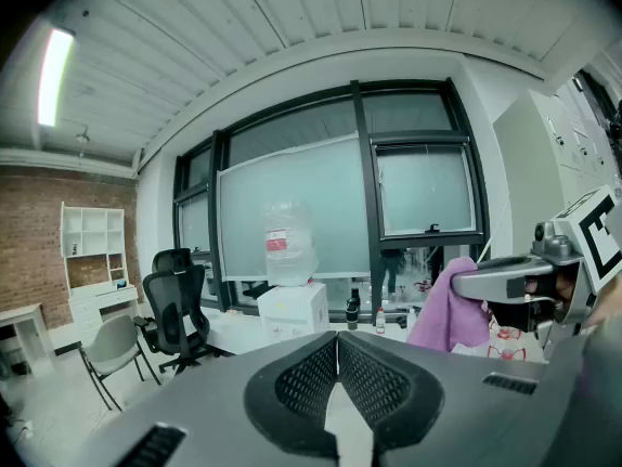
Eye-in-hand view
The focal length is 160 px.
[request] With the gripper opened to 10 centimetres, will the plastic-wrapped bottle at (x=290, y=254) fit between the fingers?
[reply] no
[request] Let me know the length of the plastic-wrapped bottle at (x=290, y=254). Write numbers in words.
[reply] forty-one centimetres
